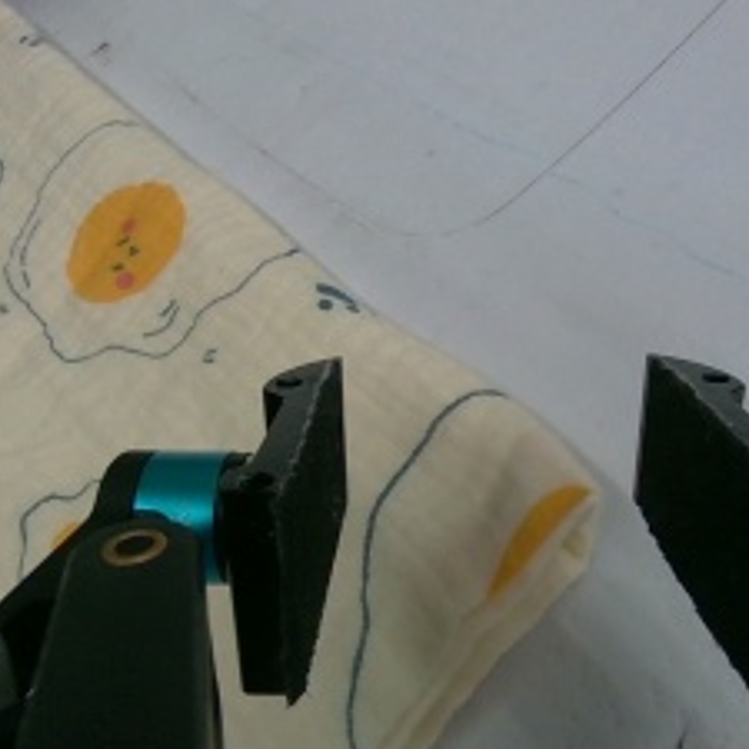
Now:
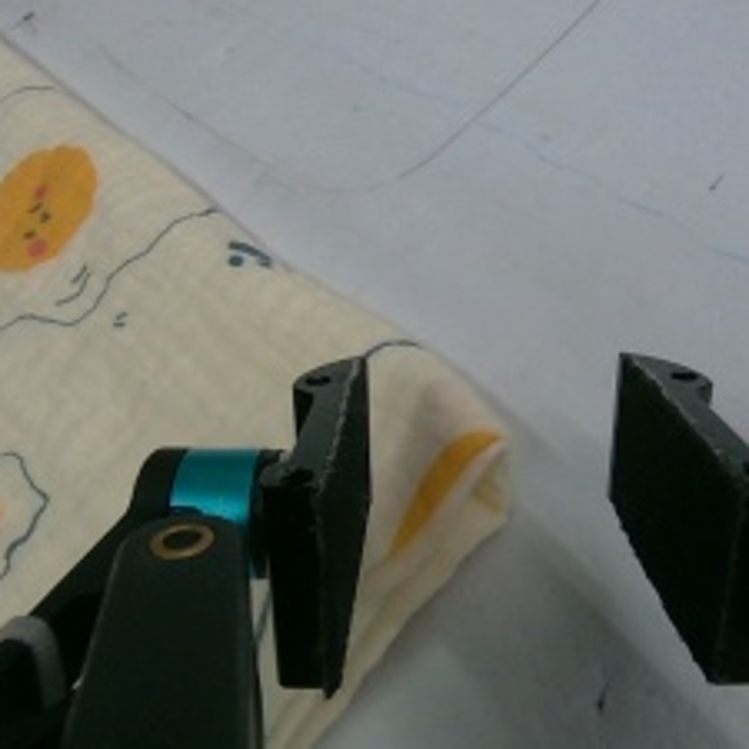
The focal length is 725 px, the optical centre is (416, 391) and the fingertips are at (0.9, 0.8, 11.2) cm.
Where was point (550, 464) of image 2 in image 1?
[631, 515]
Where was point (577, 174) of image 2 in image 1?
[650, 229]
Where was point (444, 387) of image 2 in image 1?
[533, 439]
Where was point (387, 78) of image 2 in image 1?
[462, 125]
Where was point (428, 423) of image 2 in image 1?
[519, 474]
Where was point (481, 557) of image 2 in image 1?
[565, 602]
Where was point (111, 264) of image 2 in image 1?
[200, 301]
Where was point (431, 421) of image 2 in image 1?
[522, 471]
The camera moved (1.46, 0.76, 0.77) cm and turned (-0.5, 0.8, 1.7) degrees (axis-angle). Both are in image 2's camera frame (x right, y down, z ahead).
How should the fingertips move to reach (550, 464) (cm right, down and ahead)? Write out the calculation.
In image 1: (631, 515)
Lens distortion: small
With the camera's turn undone = (631, 515) rotated by (0.5, -0.8, -1.7) degrees = (623, 502)
Disparity in x = 623 − 550 = 73 px
Pixels from centre = 623 − 416 = 207 px
Depth = (focal length × move right − pixels from centre × move ahead) / disparity = (725 × 1.46 − 207 × 0.77) / 73 = (1058.5 − 159.39) / 73 = 899.11 / 73 = 12.3 cm
Right of the camera = (x − centre x) × depth / focal length = (550 − 416) × 12.3 / 725 = 2.3 cm
Down from the camera = (y − centre y) × depth / focal length = (464 − 391) × 12.3 / 725 = 1.2 cm
From the fingertips = (right, down, depth) − fingertips = (2.3, 1.2, 12.3) − (0.9, 0.8, 11.2) = (1.4, 0.4, 1.1) cm
Between the fingers? maybe
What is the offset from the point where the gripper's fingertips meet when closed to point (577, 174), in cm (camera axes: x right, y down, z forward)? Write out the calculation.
In image 1: (650, 229)
Lens distortion: small
With the camera's turn undone = (650, 229) rotated by (0.5, -0.8, -1.7) degrees = (634, 216)
Disparity in x = 634 − 577 = 57 px
Pixels from centre = 634 − 416 = 218 px
Depth = (focal length × move right − pixels from centre × move ahead) / disparity = (725 × 1.46 − 218 × 0.77) / 57 = (1058.5 − 167.86) / 57 = 890.64 / 57 = 15.6 cm
Right of the camera = (x − centre x) × depth / focal length = (577 − 416) × 15.6 / 725 = 3.5 cm
Down from the camera = (y − centre y) × depth / focal length = (174 − 391) × 15.6 / 725 = -4.7 cm
From the fingertips = (right, down, depth) − fingertips = (3.5, -4.7, 15.6) − (0.9, 0.8, 11.2) = (2.6, -5.5, 4.4) cm
Between the fingers? no
